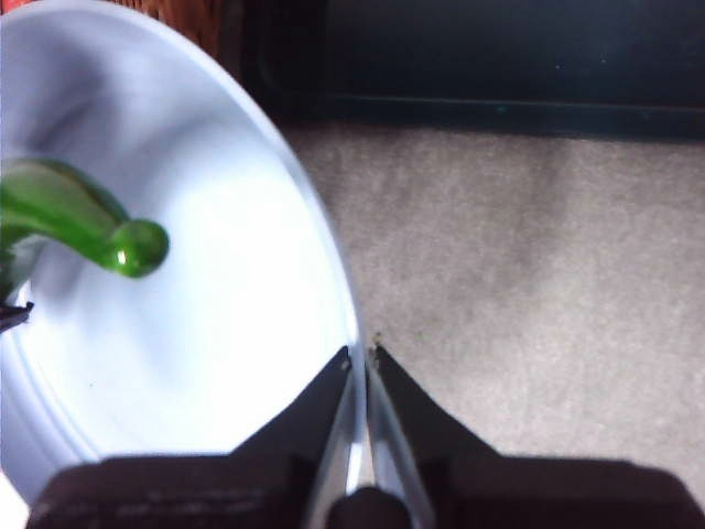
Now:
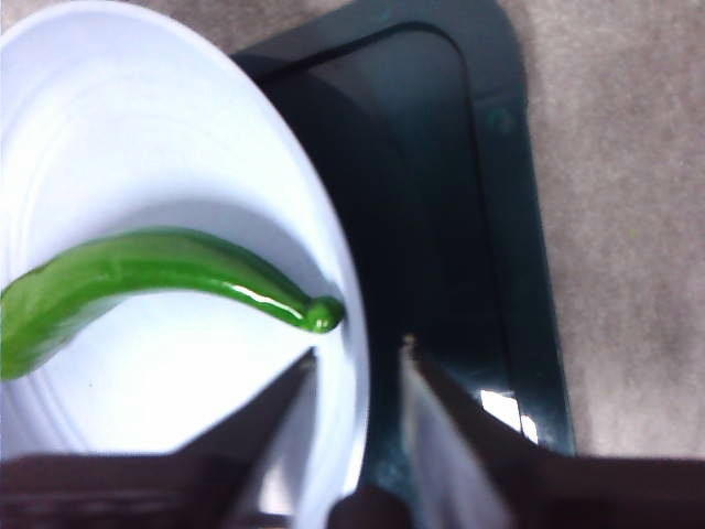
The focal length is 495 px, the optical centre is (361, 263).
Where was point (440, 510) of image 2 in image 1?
on the gripper
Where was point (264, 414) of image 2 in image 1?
on the gripper
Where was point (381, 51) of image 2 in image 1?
out of view
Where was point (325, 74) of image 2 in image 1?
out of view
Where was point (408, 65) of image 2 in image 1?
out of view
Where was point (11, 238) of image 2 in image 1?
out of view
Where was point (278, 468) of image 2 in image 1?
on the gripper
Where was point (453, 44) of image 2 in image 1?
out of view
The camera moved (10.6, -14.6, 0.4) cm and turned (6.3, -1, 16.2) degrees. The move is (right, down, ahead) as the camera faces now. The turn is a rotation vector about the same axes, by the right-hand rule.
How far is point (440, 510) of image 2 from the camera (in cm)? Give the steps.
In image 1: it moves with the camera, so can't triangulate
Depth by eye: about 9.5 cm
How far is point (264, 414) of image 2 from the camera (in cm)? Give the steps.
In image 1: it moves with the camera, so can't triangulate
Depth by eye: about 9.2 cm
